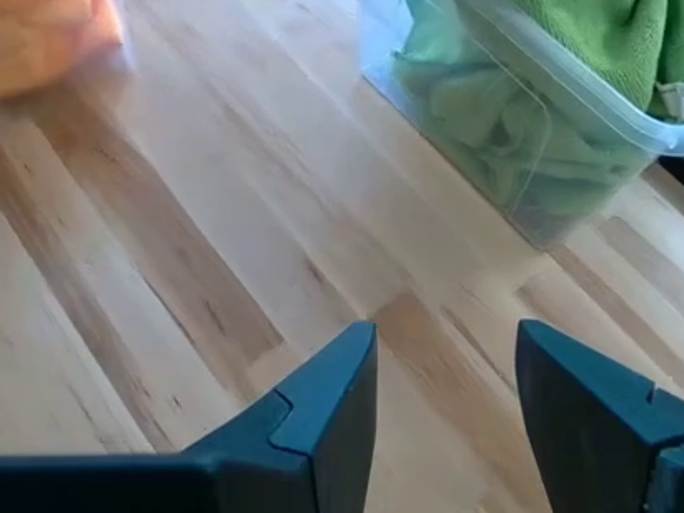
Which of point (598, 42) and point (566, 235) is at the front, depth-wise? Tell me briefly. Answer: Point (598, 42) is nearer.
From the camera's point of view, which is nearer: point (455, 367) or point (282, 187)? Tell me briefly. Answer: Point (455, 367) is nearer.
Work out how far point (32, 49) is from the camera's viewpoint. Tell me briefly. Answer: It's about 0.373 m away.
How far does the camera sit from point (27, 12)? Tell me briefly. Answer: That's 0.355 m.
Depth of point (283, 217) from the viewer? Tell me briefly. Answer: I'd say 0.364 m.
